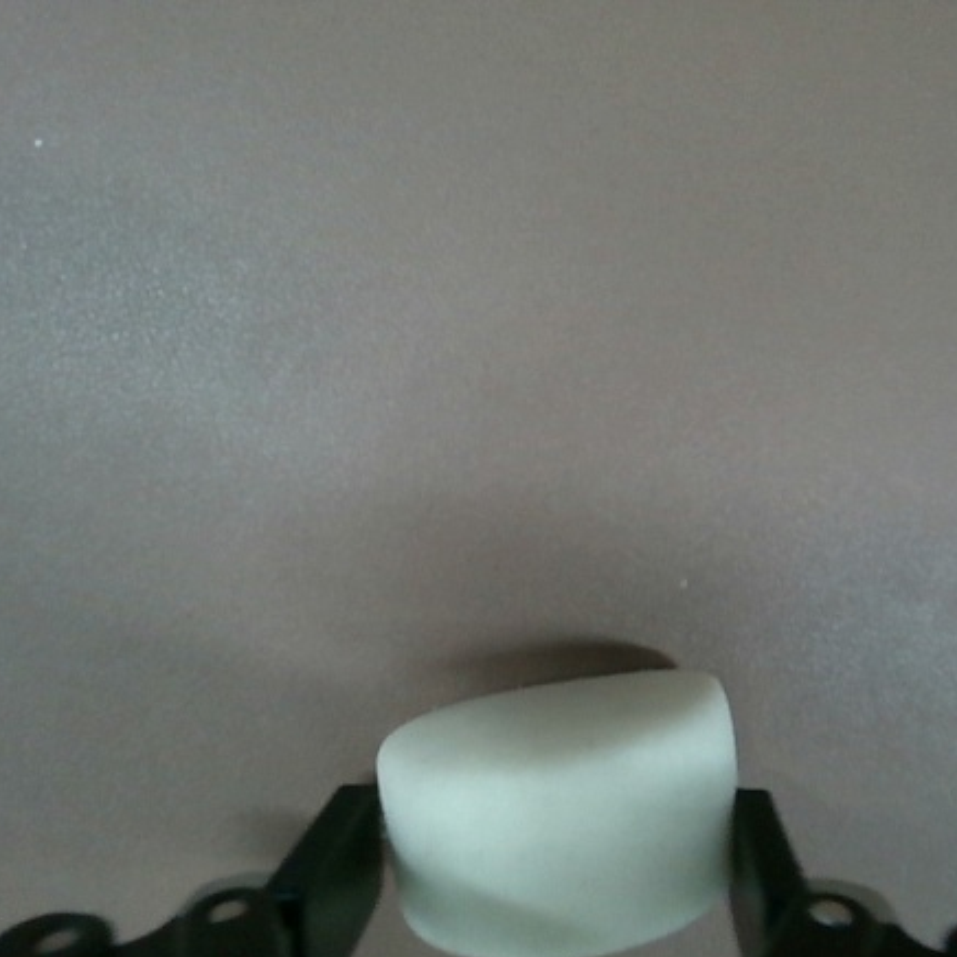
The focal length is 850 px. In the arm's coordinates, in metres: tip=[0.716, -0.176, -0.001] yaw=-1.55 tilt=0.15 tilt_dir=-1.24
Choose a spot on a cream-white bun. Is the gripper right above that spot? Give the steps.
Cream-white bun: at (554, 815)
Where the gripper would land: (550, 857)
Gap right in the image ≈ -0.002 m
Gap up in the image ≈ 0.021 m
Image right, in the arm's axes = (cos(yaw), sin(yaw)) = (cos(-1.55), sin(-1.55)) = (0.021, -1.000)
Image up, in the arm's axes = (-sin(yaw), cos(yaw)) = (1.000, 0.021)
Move = gap right × image right + gap up × image up = -0.002 × (0.021, -1.000) + 0.021 × (1.000, 0.021) = (0.021, 0.002) m
Goal = tip + move = (0.716, -0.176) + (0.021, 0.002) = (0.737, -0.174) m
Distance to move = √(0.021² + 0.002²) = 0.021 m
Lined up (within 0.02 m)? 0.021 ≥ 0.02, so no
